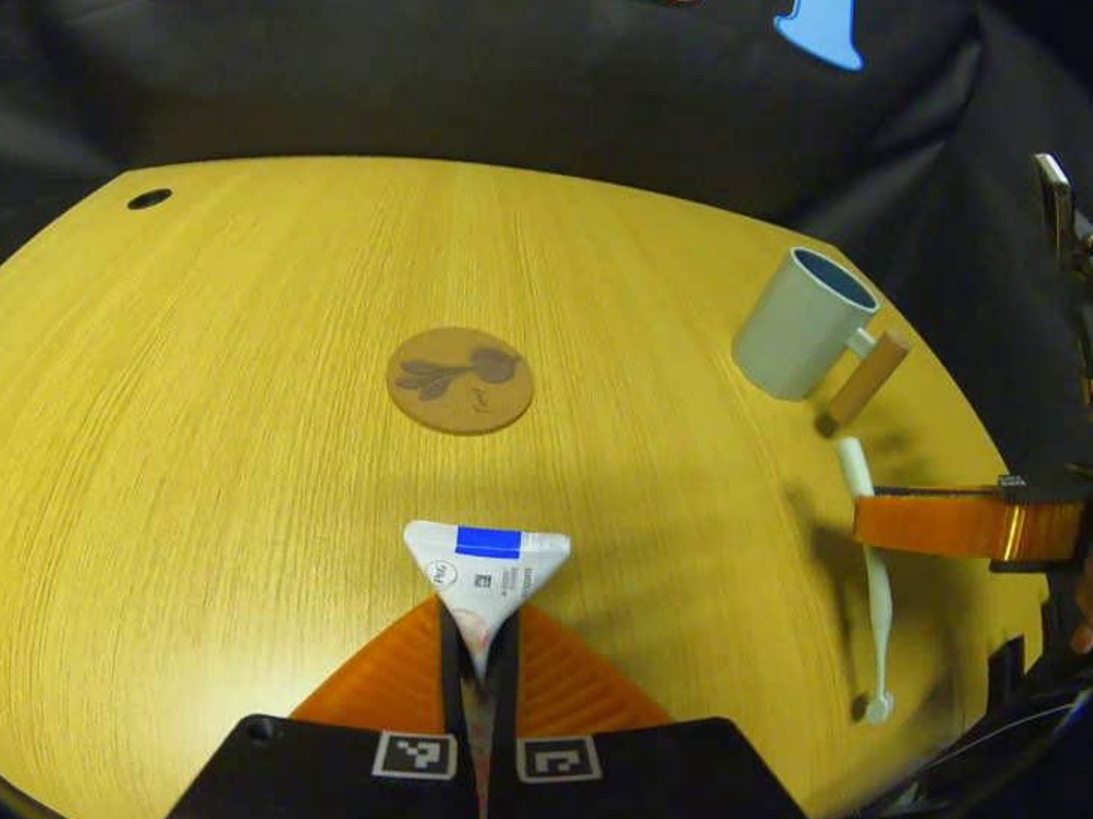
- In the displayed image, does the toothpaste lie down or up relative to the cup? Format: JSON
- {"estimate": "down"}
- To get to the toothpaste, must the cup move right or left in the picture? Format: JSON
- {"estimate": "left"}
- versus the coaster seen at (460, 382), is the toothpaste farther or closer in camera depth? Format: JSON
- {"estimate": "closer"}
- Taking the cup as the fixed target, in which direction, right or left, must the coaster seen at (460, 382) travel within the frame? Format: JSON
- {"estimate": "right"}
